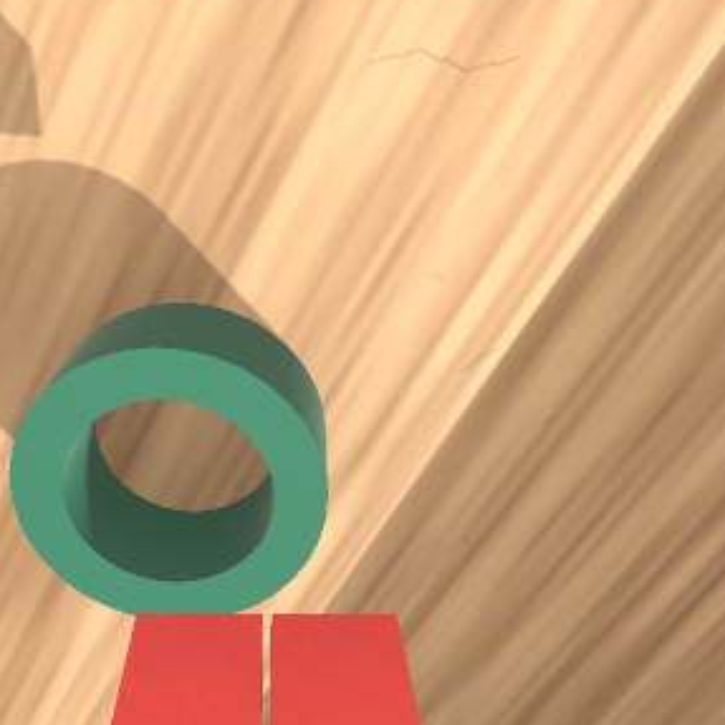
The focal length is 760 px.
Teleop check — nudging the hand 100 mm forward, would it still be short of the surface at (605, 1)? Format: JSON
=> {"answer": false}
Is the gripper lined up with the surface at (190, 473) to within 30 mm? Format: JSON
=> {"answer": true}
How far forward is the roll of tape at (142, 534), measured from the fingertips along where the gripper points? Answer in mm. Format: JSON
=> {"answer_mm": 39}
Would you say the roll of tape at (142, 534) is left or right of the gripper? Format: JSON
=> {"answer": "left"}
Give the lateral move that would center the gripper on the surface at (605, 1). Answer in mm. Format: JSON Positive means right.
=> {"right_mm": 47}
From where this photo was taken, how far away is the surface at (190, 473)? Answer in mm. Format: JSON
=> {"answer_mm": 134}
